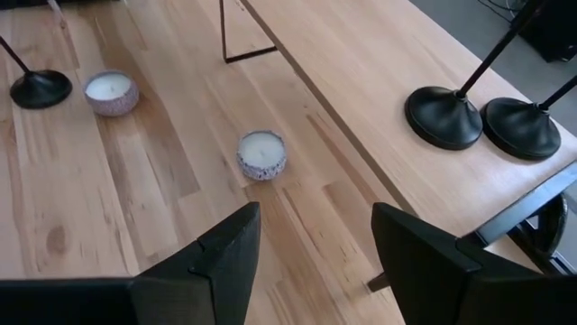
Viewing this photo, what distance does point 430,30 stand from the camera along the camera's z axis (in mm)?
339

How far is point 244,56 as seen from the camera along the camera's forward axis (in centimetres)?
49.4

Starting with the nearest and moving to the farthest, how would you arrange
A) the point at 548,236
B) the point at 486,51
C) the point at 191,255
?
the point at 191,255 < the point at 548,236 < the point at 486,51

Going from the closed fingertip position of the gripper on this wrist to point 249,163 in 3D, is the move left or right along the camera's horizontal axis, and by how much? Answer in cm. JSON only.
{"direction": "left", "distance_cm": 6.4}

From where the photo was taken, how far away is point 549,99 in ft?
0.788

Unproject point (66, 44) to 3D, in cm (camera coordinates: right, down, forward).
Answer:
(-36.2, -18.7, 45.8)

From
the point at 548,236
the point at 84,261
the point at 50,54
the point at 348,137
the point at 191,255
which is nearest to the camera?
the point at 191,255

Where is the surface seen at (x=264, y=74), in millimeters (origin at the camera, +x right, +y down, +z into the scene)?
(-48, -144, 477)

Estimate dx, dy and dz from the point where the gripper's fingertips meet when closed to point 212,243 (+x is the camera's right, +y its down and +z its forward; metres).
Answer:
(-0.031, 0.001, -0.038)

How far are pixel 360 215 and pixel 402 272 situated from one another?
0.289 meters

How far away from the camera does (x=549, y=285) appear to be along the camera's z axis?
42 mm

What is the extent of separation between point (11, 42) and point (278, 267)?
52.7 centimetres

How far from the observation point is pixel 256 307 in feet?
0.973

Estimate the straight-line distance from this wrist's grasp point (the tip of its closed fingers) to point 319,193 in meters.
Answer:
0.267

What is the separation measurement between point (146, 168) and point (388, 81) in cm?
29.9

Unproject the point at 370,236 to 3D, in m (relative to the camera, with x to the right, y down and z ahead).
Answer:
(0.093, 0.089, 0.352)

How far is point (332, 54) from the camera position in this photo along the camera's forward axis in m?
0.292

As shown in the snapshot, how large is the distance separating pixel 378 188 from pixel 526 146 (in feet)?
0.573

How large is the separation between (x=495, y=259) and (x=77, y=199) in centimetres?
39.6

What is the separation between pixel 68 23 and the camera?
0.484 metres

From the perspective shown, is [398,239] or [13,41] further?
[13,41]

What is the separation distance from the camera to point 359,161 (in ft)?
1.344

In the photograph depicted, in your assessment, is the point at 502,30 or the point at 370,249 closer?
the point at 370,249

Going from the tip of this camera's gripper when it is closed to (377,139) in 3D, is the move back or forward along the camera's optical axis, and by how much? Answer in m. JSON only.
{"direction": "forward", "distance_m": 0.132}

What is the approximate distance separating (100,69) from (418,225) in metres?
0.511

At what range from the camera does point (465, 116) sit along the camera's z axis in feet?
0.803

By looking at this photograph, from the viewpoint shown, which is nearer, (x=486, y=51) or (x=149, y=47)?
(x=149, y=47)
